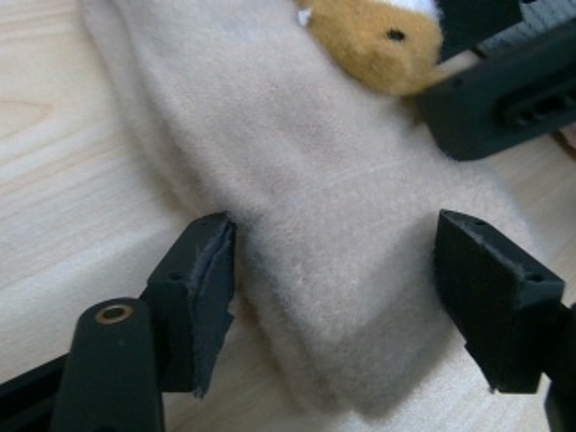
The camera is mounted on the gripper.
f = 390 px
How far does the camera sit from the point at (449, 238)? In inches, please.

roughly 3.5 inches

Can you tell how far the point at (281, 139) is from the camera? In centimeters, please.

roughly 10.3 centimeters

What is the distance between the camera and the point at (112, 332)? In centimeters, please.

roughly 6.0 centimeters

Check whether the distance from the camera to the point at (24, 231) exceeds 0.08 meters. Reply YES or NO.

YES

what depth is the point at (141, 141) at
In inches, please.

roughly 4.8 inches

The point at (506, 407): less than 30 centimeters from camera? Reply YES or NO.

YES

